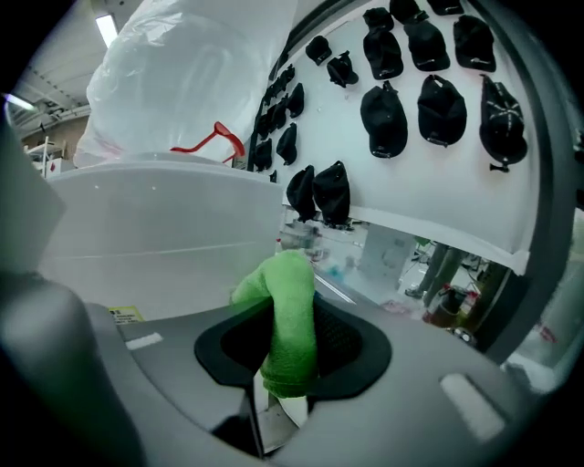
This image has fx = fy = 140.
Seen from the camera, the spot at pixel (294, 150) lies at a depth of 75.3 cm.
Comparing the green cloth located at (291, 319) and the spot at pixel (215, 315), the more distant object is the green cloth located at (291, 319).
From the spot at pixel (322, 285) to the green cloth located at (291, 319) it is 61.8 cm.
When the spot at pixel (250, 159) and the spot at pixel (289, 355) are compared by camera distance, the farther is the spot at pixel (250, 159).
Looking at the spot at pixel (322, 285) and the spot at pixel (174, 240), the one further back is the spot at pixel (322, 285).
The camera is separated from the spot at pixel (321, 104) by 56.1 cm.
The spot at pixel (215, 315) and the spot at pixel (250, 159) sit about 140.4 cm from each other.
